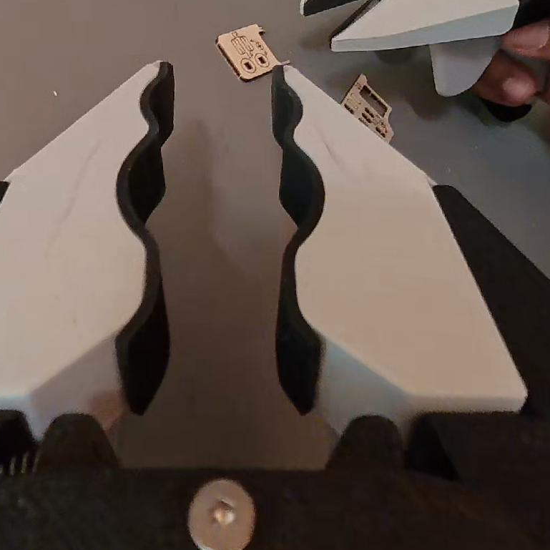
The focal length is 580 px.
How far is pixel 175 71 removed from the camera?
7.90 inches

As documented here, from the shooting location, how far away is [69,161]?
0.310 feet

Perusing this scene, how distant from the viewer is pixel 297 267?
0.082m

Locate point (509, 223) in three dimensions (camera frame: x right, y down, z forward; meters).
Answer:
(0.114, -0.030, 0.295)

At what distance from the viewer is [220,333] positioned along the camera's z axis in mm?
182

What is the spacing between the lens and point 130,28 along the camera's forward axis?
0.634ft

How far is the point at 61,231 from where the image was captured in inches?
3.30

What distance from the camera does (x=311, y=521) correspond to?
0.058 metres

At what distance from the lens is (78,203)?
0.088 m

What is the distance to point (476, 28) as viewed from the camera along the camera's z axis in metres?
0.195

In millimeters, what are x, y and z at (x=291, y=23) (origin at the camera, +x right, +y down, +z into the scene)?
(8, -117, 249)
